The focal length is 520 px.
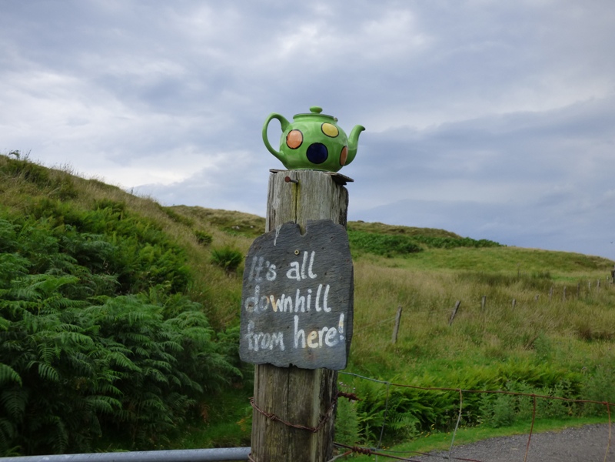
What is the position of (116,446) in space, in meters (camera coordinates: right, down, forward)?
(-2.07, 2.33, 5.65)

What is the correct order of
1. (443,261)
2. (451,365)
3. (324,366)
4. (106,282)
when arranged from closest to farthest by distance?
(324,366), (106,282), (451,365), (443,261)

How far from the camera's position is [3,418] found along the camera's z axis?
452 cm

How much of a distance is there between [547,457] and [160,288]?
6.37 meters

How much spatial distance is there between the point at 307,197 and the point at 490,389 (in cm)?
797

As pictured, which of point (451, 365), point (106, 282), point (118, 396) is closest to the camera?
point (118, 396)

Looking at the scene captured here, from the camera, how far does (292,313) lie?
2.38m

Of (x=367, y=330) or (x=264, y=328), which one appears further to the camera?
(x=367, y=330)

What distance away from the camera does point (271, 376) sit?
2477mm

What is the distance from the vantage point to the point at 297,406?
241 centimetres

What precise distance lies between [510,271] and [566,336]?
60.3 feet

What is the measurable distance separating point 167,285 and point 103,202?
5.39 m

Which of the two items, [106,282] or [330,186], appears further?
[106,282]

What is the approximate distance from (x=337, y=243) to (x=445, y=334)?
37.4 ft

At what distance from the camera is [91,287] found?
311 inches

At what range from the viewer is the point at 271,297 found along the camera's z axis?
2.44m

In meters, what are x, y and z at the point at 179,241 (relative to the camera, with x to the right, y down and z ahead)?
(-3.43, 0.28, 13.93)

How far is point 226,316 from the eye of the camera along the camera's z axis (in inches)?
381

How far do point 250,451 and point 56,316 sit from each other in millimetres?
3456

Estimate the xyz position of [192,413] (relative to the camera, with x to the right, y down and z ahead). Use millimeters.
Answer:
(-1506, 2382, 6820)

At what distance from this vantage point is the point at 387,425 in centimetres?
780

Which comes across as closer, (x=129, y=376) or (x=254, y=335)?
(x=254, y=335)

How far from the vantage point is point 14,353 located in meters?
4.71
